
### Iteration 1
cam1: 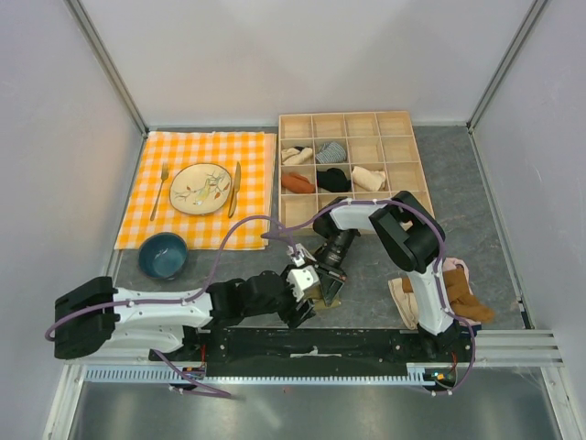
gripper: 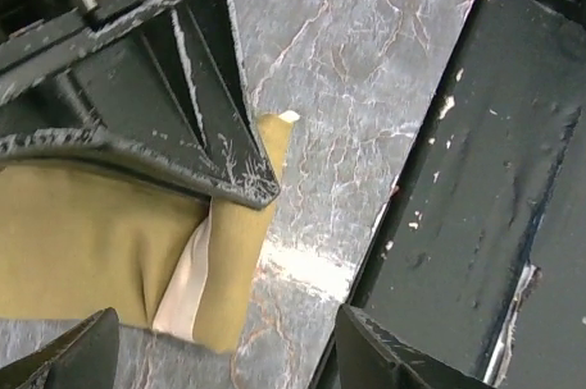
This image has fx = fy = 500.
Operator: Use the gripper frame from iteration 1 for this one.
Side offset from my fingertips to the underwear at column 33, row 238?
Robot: 76 millimeters left

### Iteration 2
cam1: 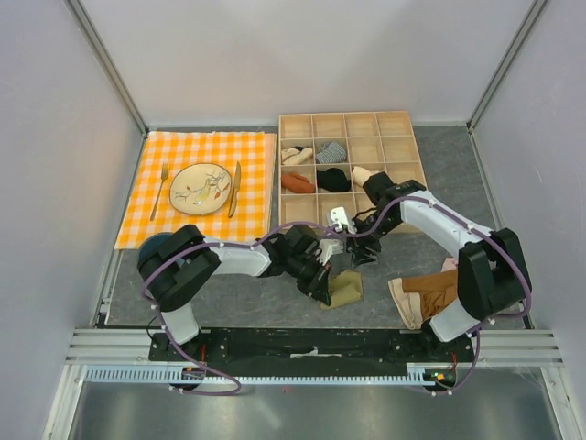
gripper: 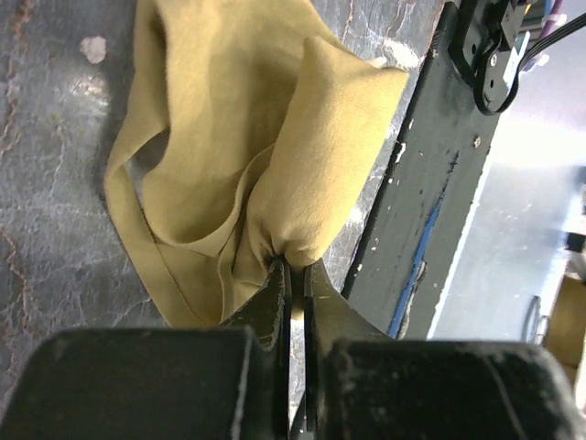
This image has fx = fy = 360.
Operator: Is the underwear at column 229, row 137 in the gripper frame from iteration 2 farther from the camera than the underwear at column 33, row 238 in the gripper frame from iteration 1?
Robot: no
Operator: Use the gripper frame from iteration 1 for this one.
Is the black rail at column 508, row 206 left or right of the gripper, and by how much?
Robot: 127 millimeters right
